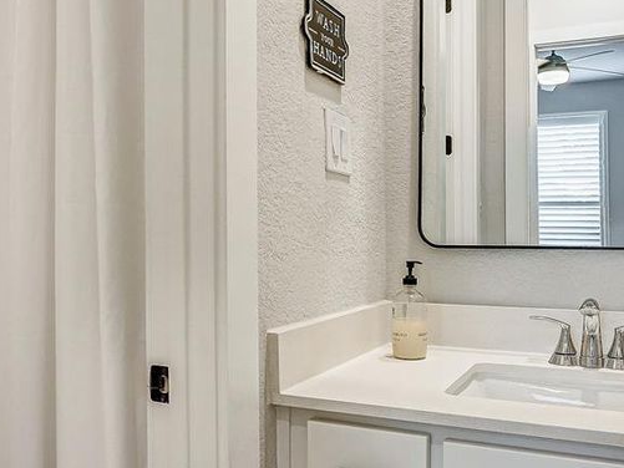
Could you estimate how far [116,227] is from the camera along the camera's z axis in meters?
0.99

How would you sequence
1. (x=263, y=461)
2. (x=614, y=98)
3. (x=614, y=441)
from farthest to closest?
(x=614, y=98), (x=263, y=461), (x=614, y=441)

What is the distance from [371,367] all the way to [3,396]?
684 mm

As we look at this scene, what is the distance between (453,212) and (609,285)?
0.39 m

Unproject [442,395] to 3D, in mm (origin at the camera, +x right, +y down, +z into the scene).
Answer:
(227, 279, 1074)

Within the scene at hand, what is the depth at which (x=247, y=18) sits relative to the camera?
3.18ft

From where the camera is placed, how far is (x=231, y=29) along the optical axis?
927 mm

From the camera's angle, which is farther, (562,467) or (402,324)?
(402,324)

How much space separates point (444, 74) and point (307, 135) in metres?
0.53

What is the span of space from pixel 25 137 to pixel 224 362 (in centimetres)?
51

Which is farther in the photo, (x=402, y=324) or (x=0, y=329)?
(x=402, y=324)

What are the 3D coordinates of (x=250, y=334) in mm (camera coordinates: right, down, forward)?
(-94, 156, 973)

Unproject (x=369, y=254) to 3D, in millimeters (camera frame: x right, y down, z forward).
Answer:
(139, 50, 1506)

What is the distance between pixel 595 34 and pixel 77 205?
116 cm

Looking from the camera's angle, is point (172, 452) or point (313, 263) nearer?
point (172, 452)

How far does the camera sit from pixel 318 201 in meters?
1.25

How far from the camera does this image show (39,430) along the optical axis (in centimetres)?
104

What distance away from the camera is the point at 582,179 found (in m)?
1.40

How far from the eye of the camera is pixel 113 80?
3.26 feet

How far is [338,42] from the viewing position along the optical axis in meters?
1.32

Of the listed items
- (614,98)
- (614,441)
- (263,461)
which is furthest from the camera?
(614,98)

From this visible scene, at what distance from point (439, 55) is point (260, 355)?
92 cm

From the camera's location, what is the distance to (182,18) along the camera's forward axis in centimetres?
94
